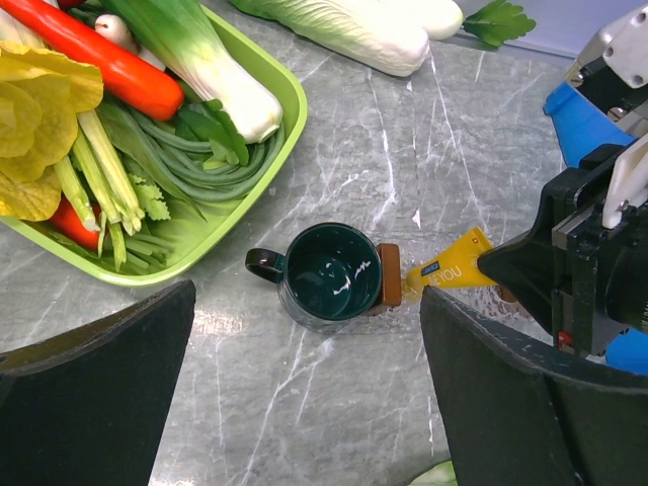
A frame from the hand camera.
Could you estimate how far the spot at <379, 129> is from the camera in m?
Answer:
Roughly 0.512 m.
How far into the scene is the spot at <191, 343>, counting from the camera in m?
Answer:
Roughly 0.389 m.
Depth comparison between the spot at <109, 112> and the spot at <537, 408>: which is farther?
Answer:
The spot at <109, 112>.
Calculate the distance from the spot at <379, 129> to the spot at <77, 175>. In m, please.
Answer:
Roughly 0.345 m.
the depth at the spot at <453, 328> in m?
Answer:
Roughly 0.111 m.
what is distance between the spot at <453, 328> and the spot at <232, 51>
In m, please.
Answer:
Roughly 0.413 m.
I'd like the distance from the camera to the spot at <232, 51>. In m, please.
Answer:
Roughly 0.424 m.
